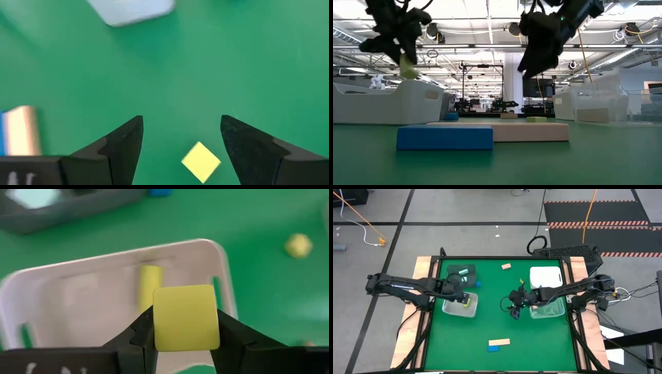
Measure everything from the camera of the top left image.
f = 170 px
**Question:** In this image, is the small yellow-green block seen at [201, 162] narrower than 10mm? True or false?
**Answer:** False.

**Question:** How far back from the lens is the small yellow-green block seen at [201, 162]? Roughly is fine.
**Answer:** 17cm from the camera.

